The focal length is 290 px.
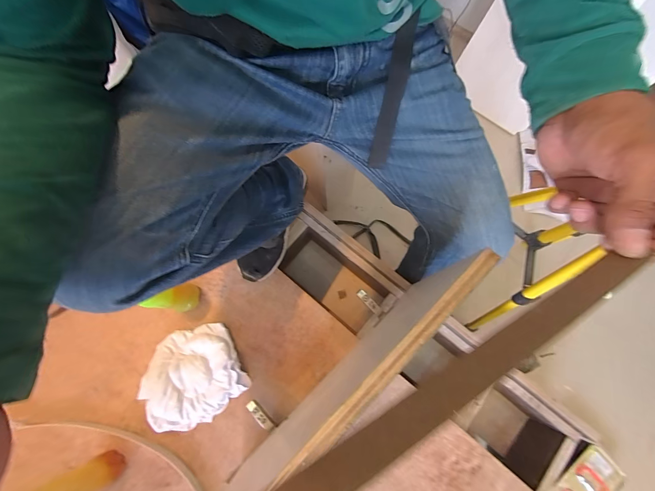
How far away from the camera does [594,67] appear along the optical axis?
0.715ft

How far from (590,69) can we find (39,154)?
1.318ft

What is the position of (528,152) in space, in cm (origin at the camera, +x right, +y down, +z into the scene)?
(72.9, -34.0, 104.8)

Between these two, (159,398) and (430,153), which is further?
(159,398)

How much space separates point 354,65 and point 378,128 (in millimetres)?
79

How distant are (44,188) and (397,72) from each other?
0.35 m

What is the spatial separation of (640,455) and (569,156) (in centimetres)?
116.7

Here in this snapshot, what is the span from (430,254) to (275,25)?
428mm

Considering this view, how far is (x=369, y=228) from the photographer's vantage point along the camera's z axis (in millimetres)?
1013

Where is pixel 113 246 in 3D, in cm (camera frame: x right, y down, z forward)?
(-17.6, 0.0, 23.8)

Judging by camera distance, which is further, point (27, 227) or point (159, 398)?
point (159, 398)

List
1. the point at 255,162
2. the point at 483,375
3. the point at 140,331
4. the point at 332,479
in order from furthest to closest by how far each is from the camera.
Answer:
the point at 140,331
the point at 255,162
the point at 483,375
the point at 332,479

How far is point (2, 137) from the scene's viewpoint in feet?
0.59

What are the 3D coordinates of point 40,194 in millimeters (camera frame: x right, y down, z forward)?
(-189, -34, 190)

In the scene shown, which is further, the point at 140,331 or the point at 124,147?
the point at 140,331

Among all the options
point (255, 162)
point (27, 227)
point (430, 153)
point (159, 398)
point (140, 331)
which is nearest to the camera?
point (27, 227)

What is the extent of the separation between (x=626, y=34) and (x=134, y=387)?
843mm

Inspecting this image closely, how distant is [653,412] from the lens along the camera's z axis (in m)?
0.89

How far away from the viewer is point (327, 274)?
2.580ft

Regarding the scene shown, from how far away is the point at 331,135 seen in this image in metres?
0.38

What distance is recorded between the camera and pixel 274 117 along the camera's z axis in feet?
1.11

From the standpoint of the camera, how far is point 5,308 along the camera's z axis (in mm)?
166

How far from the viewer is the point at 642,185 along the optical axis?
0.20 metres
